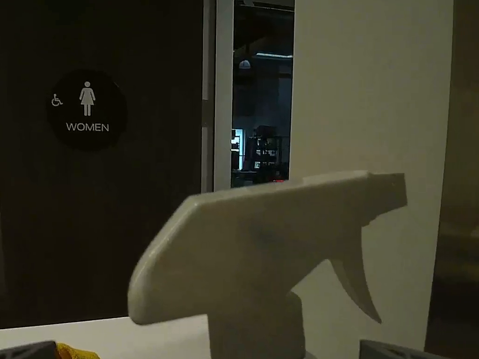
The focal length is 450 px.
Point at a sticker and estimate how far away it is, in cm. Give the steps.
Position in the image: (85, 105)
Edges: (46, 110), (126, 110)
Span in pixels = 126 - 46 = 80 px
Real span: about 30.2 cm
Distance = focal length * real span / span in pixels = 450 * 30.2 / 80 = 169.9 cm
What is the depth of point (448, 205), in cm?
23.5
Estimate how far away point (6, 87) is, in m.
1.60
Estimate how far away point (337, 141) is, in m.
0.43
